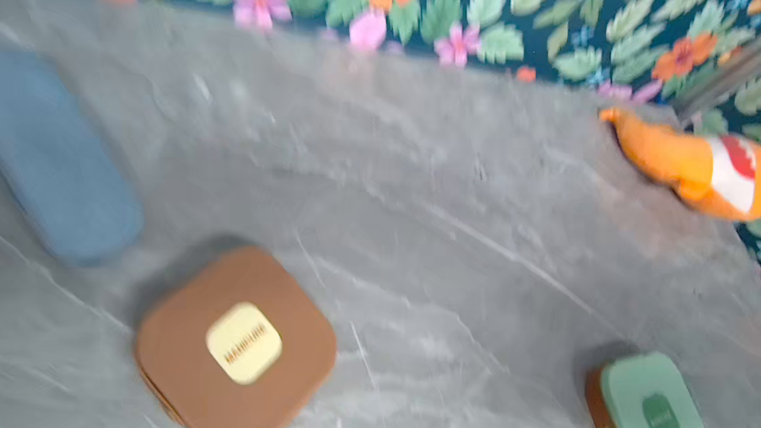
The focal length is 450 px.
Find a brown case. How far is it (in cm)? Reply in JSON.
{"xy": [237, 350], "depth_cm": 28.9}
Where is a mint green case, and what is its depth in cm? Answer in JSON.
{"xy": [657, 422], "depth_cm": 41.0}
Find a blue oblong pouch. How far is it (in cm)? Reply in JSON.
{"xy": [46, 156], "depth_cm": 28.8}
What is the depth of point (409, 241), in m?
0.417
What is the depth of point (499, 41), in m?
0.571
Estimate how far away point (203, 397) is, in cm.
27.0
